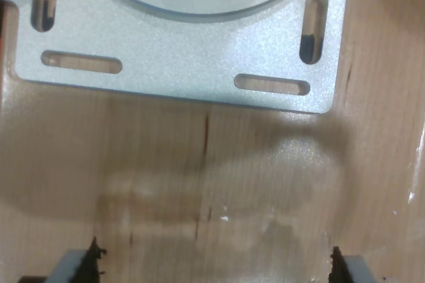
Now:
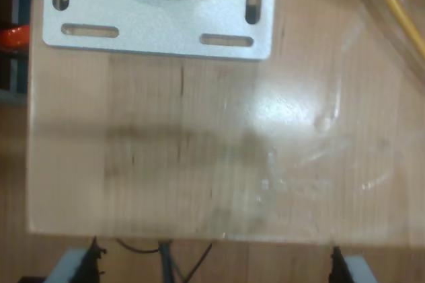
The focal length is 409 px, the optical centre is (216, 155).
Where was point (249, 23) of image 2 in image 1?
[304, 61]
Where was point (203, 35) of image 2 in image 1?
[239, 76]
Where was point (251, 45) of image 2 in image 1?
[305, 93]
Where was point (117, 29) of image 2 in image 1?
[120, 62]
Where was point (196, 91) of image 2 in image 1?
[224, 151]
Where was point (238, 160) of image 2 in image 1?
[276, 247]
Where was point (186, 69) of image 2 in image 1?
[212, 120]
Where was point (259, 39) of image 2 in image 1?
[317, 85]
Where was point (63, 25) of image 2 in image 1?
[44, 52]
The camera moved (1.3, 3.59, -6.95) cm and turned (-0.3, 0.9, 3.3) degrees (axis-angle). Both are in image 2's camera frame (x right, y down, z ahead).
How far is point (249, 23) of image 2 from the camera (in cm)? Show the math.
In image 1: (304, 61)
Lens distortion: small
Without the rotation = (304, 61) rotated by (0.3, -0.9, -3.3) degrees = (292, 54)
Disparity in x = 292 − 249 = 43 px
Pixels from centre = 292 − 216 = 76 px
Depth = (focal length × move right − pixels from centre × move ahead) / disparity = (409 × 1.3 − 76 × (-6.95)) / 43 = (531.7 − (-528.2)) / 43 = 1059.9 / 43 = 24.6 cm
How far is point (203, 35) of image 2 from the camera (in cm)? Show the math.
In image 1: (239, 76)
Lens distortion: small
Without the rotation = (239, 76) rotated by (0.3, -0.9, -3.3) degrees = (228, 73)
Disparity in y = 73 − 35 = 38 px
Pixels from centre = 73 − 155 = -82 px
Depth = (focal length × move down − pixels from centre × move ahead) / disparity = (409 × 3.59 − (-82) × (-6.95)) / 38 = (1468.31 − 569.9) / 38 = 898.41 / 38 = 23.6 cm
